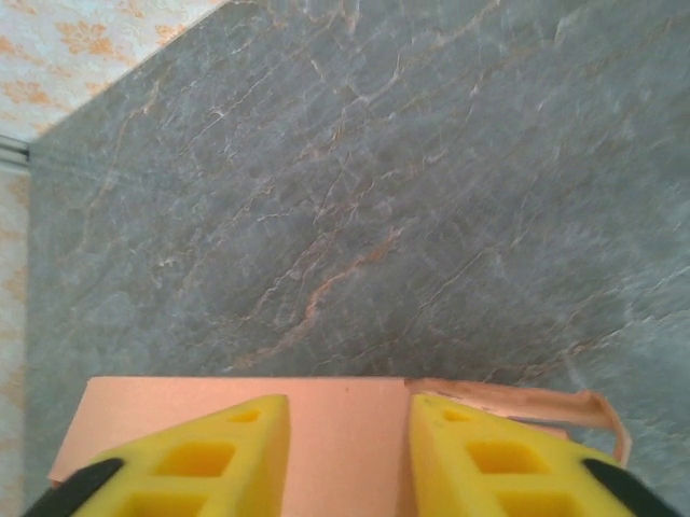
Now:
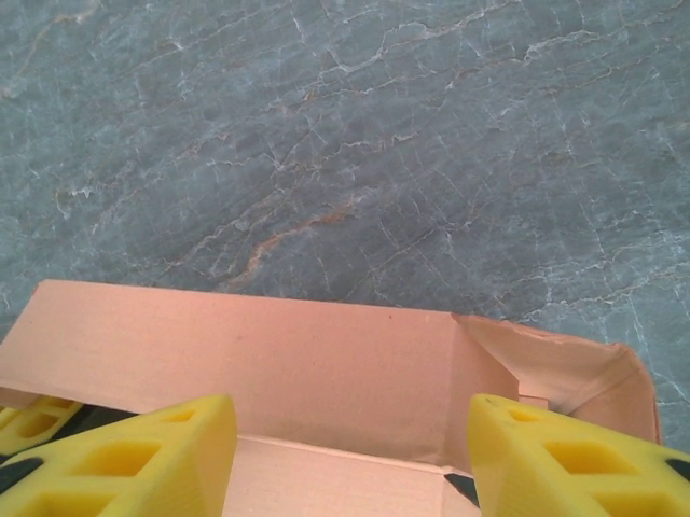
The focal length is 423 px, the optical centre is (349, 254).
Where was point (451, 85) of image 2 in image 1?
[476, 89]
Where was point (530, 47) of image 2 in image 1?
[561, 21]
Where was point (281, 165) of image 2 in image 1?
[321, 209]
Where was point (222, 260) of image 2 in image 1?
[283, 310]
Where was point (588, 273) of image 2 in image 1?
[678, 279]
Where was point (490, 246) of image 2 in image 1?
[546, 262]
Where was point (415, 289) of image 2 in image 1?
[470, 320]
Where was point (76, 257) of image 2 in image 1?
[171, 321]
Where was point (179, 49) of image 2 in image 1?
[221, 116]
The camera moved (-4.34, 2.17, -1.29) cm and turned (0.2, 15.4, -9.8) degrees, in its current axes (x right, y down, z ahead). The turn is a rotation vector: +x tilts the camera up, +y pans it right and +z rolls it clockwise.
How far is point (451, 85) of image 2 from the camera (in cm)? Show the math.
Match in image 1: (476, 89)
Lens distortion: small
Without the rotation = (476, 89) rotated by (-0.2, -15.4, 9.8) degrees = (384, 112)
Shift in x = 384 - 451 = -67 px
Pixels from centre = 384 - 349 = 35 px
Depth = (focal length × move right - pixels from centre × move ahead) / shift = (423 × (-4.34) - 35 × (-1.29)) / (-67) = (-1835.82 - (-45.15)) / (-67) = -1790.67 / (-67) = 26.7 cm
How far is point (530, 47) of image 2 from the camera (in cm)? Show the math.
Match in image 1: (561, 21)
Lens distortion: small
Without the rotation = (561, 21) rotated by (-0.2, -15.4, 9.8) degrees = (465, 72)
Shift in x = 465 - 530 = -65 px
Pixels from centre = 465 - 349 = 116 px
Depth = (focal length × move right - pixels from centre × move ahead) / shift = (423 × (-4.34) - 116 × (-1.29)) / (-65) = (-1835.82 - (-149.64)) / (-65) = -1686.18 / (-65) = 25.9 cm
